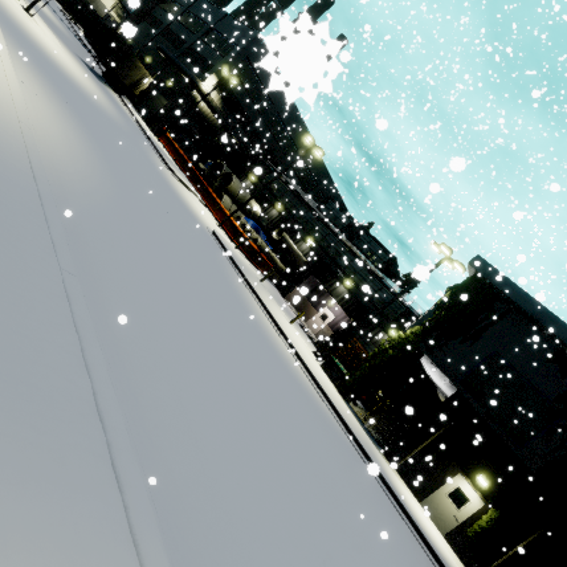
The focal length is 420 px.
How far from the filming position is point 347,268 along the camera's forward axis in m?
38.2

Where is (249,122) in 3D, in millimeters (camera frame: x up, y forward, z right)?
(19116, 48915, -4100)

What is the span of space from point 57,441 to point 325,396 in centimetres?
1692

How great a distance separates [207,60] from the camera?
44.3 m

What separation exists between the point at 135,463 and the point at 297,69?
14.9 feet

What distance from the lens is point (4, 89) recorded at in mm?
9342

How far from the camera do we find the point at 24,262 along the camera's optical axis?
519 centimetres

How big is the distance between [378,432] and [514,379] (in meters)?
9.35

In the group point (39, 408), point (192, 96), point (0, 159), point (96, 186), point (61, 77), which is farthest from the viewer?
point (192, 96)

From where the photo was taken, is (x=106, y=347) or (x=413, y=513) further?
(x=413, y=513)

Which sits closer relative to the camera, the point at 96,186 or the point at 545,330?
the point at 96,186

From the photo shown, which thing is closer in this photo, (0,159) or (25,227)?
(25,227)

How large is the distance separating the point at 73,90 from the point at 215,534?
20.9 meters

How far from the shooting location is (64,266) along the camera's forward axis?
597 centimetres

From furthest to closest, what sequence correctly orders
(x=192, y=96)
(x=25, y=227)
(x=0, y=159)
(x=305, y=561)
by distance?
(x=192, y=96) → (x=305, y=561) → (x=0, y=159) → (x=25, y=227)

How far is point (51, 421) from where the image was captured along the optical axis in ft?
12.6

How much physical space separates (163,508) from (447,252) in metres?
22.6

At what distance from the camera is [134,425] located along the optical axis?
5.42 m

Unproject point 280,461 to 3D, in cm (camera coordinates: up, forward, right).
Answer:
(-376, 926, -10)

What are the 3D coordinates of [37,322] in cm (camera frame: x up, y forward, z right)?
(-43, 461, -275)

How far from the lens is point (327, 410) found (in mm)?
18898

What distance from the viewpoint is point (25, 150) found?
25.8 feet

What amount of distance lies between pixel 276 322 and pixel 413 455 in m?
9.39
